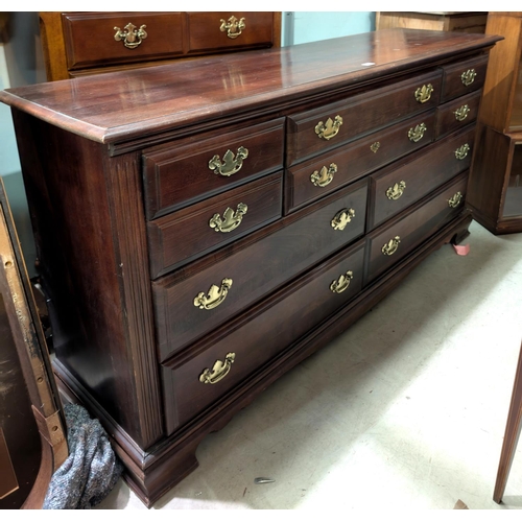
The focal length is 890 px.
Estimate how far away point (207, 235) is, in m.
2.225
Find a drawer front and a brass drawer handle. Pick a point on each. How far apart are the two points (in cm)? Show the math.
Drawer front: pixel (253, 268), depth ≈ 241.6 cm
Brass drawer handle: pixel (229, 162), depth ≈ 220.2 cm
Offset in the image plane ≈ 27.2 cm
Depth offset = 241.6 - 220.2 = 21.4 cm
Total distance = √(offset in the image plane² + depth offset²) = √(27.2² + 21.4²) = 34.6 cm
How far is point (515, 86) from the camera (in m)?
3.512
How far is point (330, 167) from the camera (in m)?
2.557
